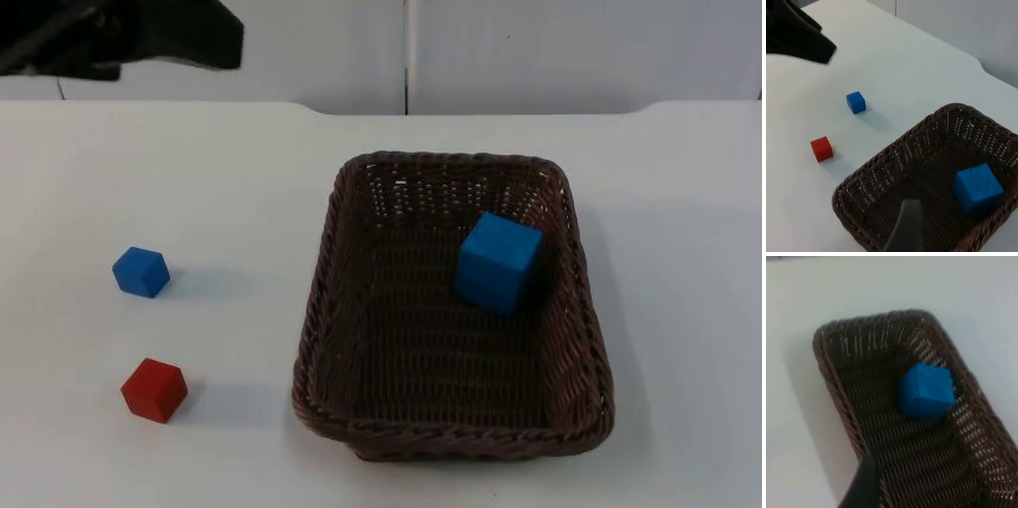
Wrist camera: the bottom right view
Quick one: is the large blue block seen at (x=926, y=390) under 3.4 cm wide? No.
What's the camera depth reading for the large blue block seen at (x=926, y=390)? 39.5 cm.
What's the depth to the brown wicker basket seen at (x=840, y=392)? 35.6 cm.
